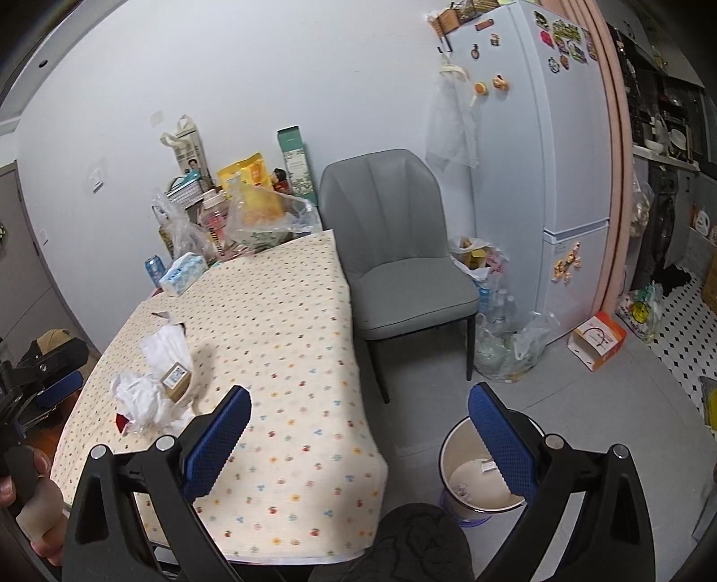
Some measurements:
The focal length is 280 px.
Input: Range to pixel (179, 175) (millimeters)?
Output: 895
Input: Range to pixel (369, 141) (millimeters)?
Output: 1021
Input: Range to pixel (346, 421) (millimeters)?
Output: 269
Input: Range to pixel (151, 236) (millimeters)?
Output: 1052
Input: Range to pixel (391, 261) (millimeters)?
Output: 1155
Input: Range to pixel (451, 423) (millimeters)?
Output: 953
